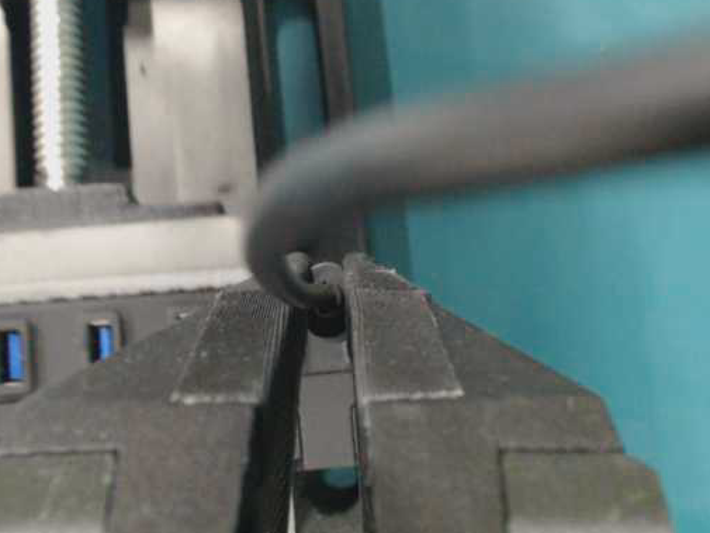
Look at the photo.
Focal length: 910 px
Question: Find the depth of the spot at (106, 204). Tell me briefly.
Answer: It's 22.7 cm away.

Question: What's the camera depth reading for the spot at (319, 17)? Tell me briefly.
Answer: Looks like 28.3 cm.

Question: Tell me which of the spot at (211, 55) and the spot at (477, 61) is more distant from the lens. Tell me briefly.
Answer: The spot at (477, 61), by depth.

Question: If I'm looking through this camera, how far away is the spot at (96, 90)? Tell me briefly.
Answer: 27.1 cm from the camera.

